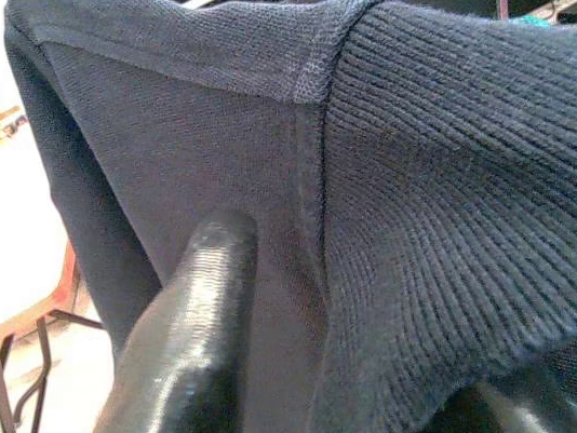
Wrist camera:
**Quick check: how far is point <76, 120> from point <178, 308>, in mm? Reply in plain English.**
Just about 114 mm.

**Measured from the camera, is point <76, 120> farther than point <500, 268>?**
Yes

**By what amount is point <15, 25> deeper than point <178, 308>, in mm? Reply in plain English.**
76 mm, approximately.

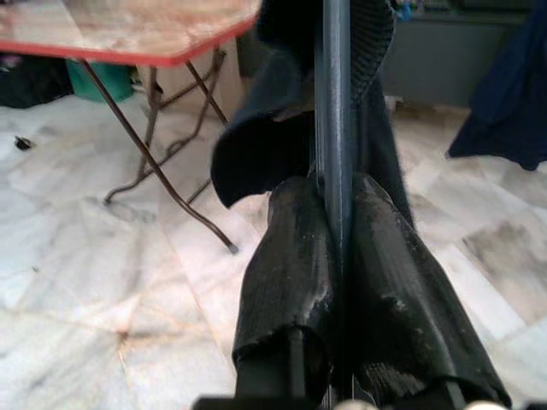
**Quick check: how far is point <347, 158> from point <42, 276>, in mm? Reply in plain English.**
Just about 1303 mm.

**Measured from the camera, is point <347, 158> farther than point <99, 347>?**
No

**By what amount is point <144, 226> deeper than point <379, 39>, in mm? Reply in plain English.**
1168 mm, approximately.

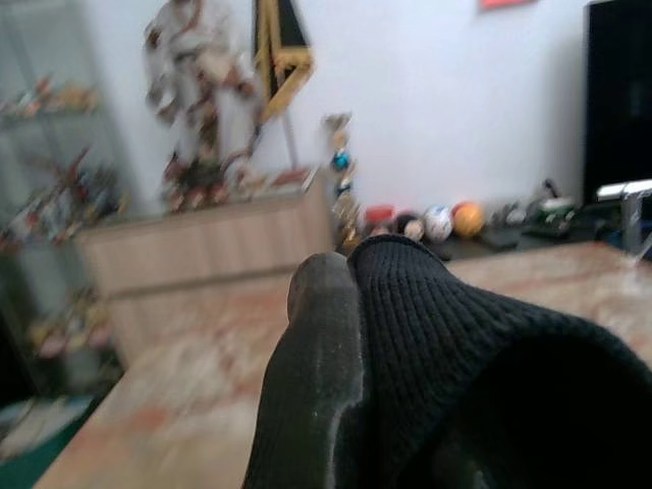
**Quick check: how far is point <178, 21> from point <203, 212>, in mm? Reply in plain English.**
Just about 536 mm.

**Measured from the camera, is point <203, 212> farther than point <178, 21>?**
No

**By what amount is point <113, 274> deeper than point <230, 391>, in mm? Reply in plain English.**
468 mm, approximately.

